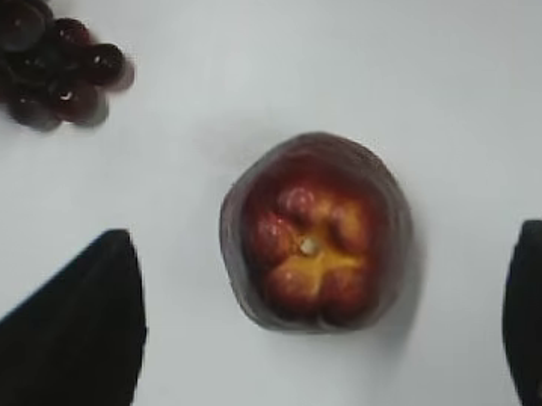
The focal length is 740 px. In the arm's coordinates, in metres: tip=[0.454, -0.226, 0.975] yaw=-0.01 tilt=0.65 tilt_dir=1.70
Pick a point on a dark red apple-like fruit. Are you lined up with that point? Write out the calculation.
Dark red apple-like fruit: pixel (316, 231)
Where the gripper would land if lowered straight down: (356, 293)
Error right in the picture ≈ -0.011 m
Error up in the picture ≈ 0.019 m
Picture right, in the arm's axes = (cos(yaw), sin(yaw)) = (cos(-0.01), sin(-0.01)) = (1.000, -0.010)
Picture up, in the arm's axes = (-sin(yaw), cos(yaw)) = (0.010, 1.000)
Move = error right · picture right + error up · picture up = -0.011 · (1.000, -0.010) + 0.019 · (0.010, 1.000) = (-0.011, 0.019) m
New position = tip + move = (0.454, -0.226) + (-0.011, 0.019) = (0.443, -0.207) m
Length of the move = √((-0.011)² + 0.019²) = 0.022 m
Lined up (within 0.02 m)? 0.022 ≥ 0.02, so no
